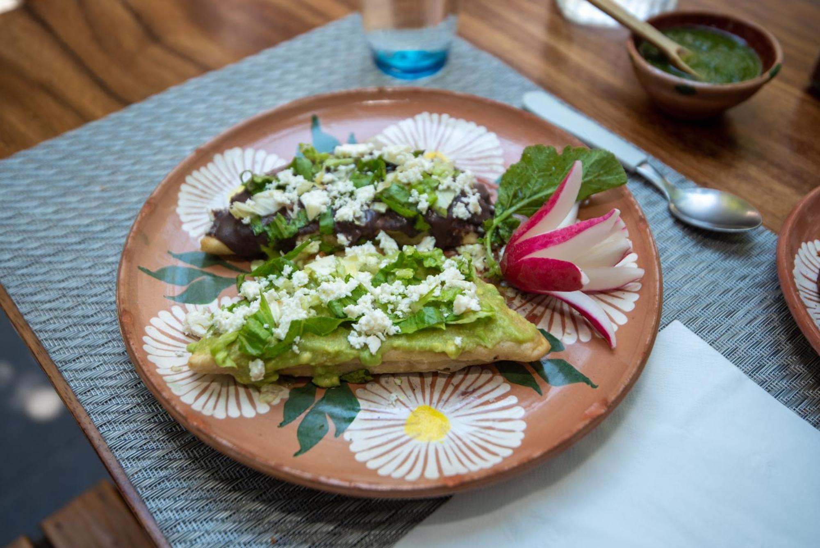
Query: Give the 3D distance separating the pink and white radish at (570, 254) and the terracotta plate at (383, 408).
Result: about 12.2 centimeters
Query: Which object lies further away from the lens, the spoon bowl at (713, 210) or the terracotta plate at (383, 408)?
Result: the spoon bowl
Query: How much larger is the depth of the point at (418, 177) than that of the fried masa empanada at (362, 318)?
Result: about 6.6 centimeters
